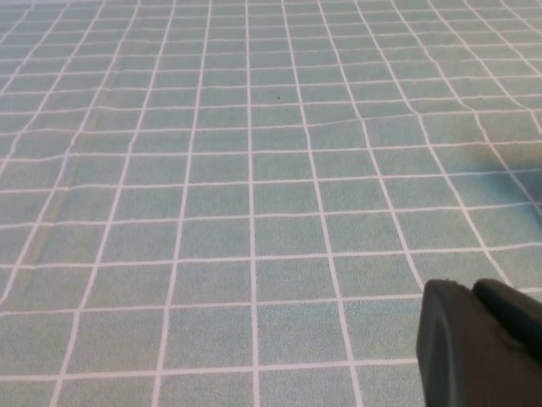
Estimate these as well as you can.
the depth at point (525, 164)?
Its depth is about 38.8 cm.
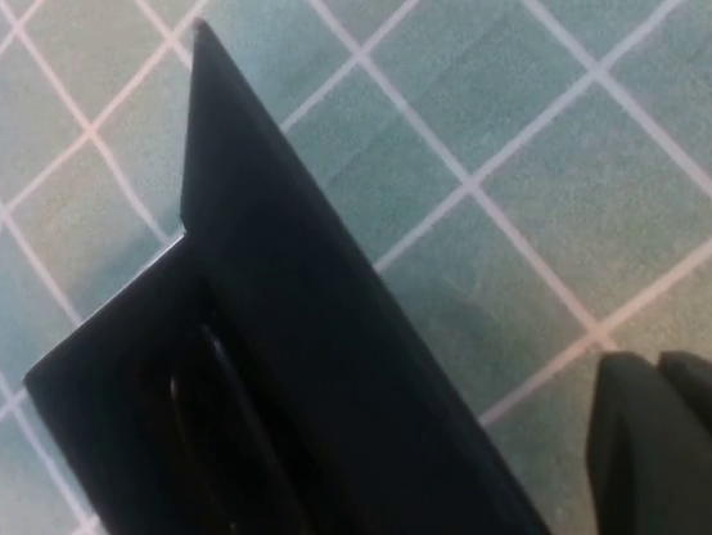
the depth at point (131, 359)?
Its depth is about 21.2 cm.
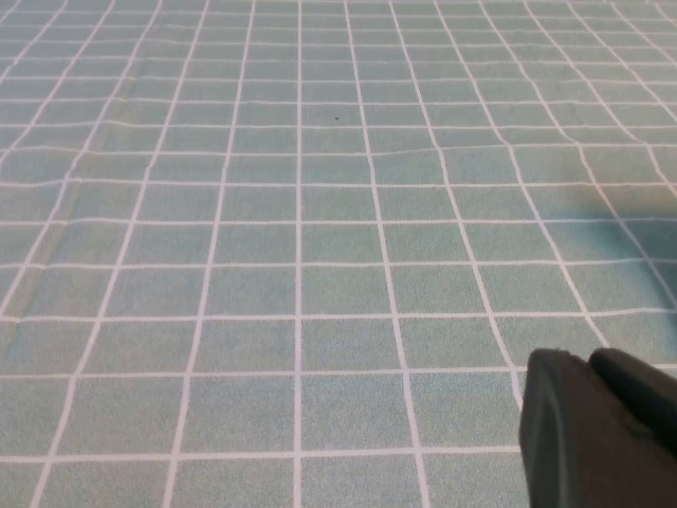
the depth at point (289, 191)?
Its depth is about 40.6 cm.
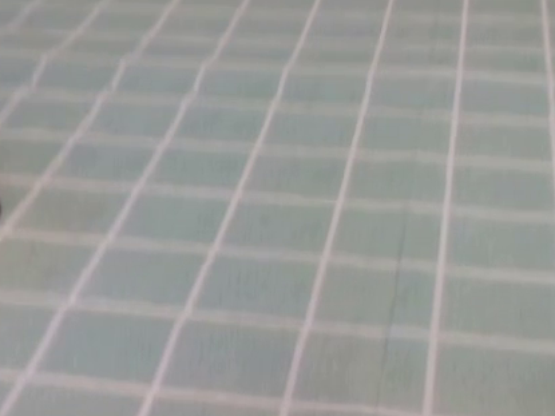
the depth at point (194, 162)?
Its depth is about 41.8 cm.
